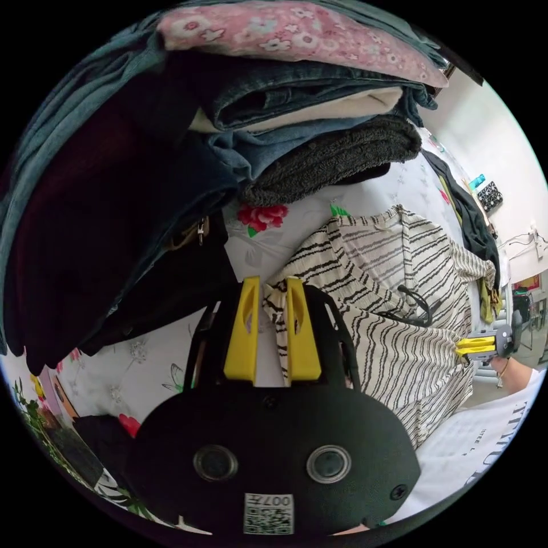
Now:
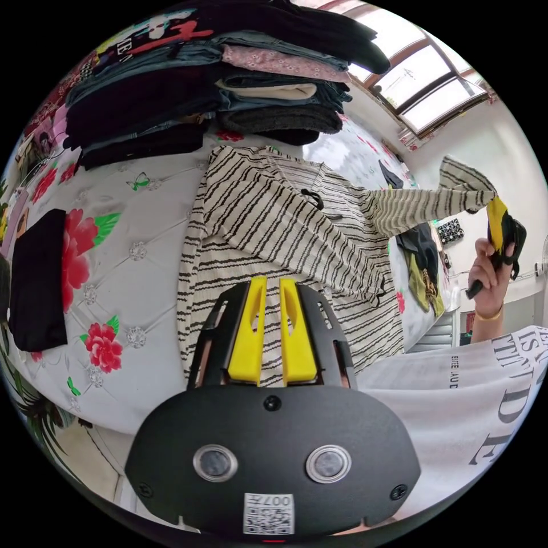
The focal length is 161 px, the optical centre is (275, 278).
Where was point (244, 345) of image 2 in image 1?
moved
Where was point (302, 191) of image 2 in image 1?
[398, 287]
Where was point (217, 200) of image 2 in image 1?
hidden
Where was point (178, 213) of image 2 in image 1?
hidden
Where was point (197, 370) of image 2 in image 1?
on the gripper
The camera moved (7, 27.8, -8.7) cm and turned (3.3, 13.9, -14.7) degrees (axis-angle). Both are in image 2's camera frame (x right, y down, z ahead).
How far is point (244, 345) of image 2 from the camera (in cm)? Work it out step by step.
Same point in image 1: it moved, so can't triangulate
Depth by eye ≈ 7.2 cm
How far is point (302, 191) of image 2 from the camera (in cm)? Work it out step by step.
Same point in image 1: (398, 287)
Lens distortion: too large to triangulate
Depth by eye ≈ 34.0 cm
